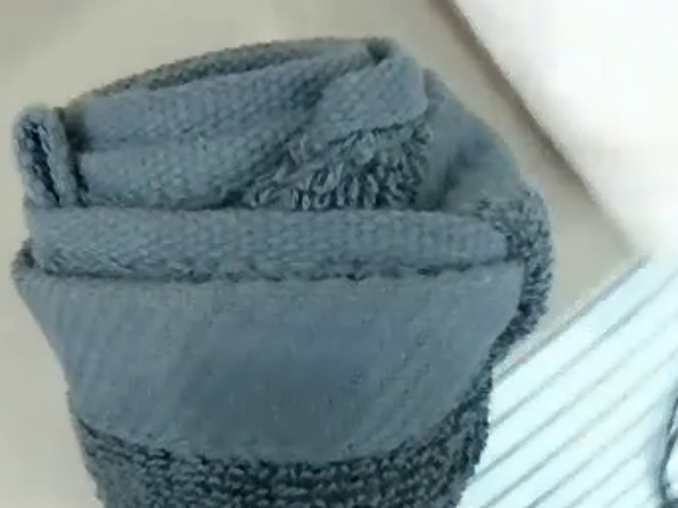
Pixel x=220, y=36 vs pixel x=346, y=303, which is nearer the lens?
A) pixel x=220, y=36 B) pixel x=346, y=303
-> B)
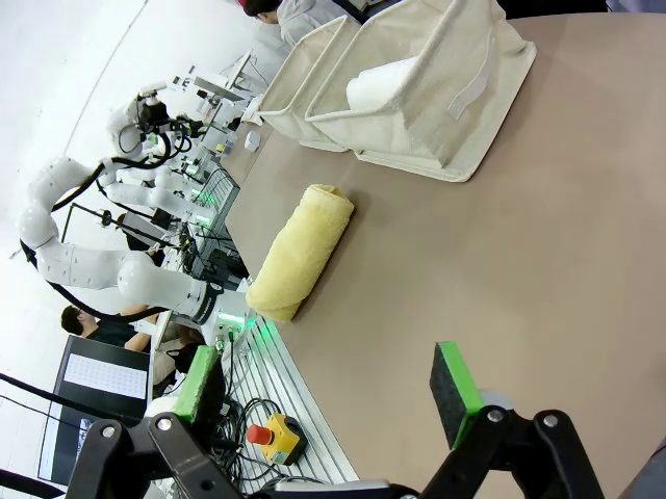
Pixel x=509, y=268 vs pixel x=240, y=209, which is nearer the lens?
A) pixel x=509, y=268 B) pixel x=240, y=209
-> A)
